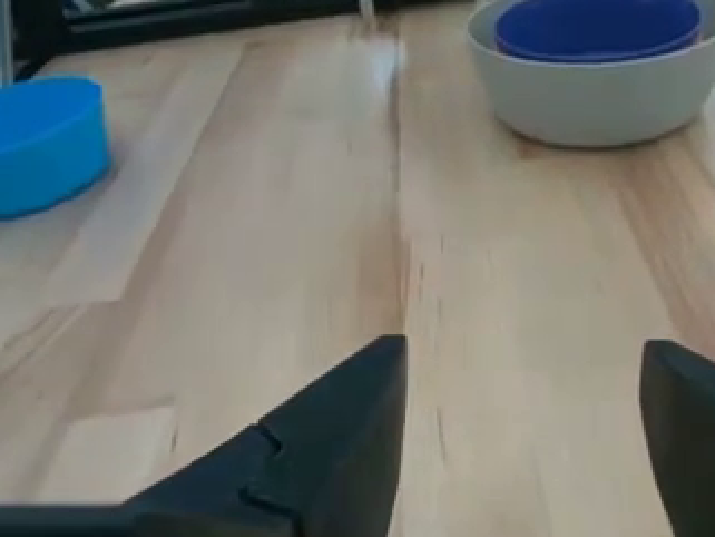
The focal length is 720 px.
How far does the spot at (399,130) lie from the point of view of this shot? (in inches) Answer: 19 in
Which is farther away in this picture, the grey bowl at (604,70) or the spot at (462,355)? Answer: The grey bowl at (604,70)
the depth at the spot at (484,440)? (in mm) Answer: 275 mm
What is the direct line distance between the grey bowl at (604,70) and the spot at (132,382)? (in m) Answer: 0.28 m
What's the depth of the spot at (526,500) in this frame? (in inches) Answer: 10 in
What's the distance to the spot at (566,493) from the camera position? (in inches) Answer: 10 in
